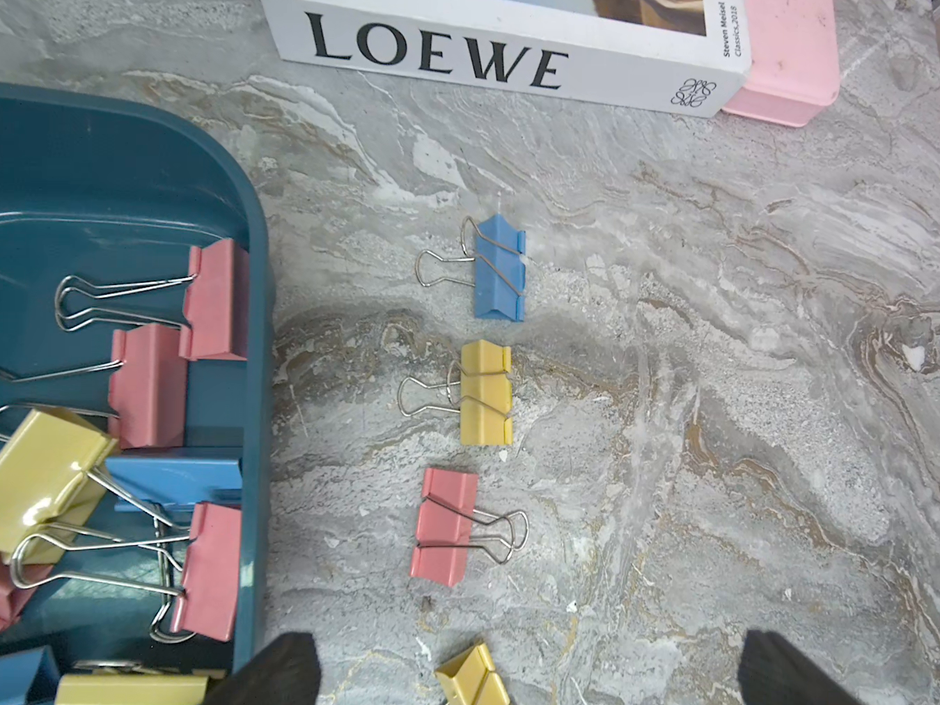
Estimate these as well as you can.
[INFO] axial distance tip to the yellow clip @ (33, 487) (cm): 8.2
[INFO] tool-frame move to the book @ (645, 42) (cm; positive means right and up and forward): [6.3, 13.5, 26.3]
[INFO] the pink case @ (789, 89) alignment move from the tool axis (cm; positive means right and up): [16.8, 11.6]
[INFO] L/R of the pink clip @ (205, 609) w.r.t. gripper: left
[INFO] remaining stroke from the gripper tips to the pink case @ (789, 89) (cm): 29.9
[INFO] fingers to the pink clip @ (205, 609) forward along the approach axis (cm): 7.6
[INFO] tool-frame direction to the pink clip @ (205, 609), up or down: down
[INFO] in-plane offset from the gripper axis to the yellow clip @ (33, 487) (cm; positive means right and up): [-19.5, -2.5]
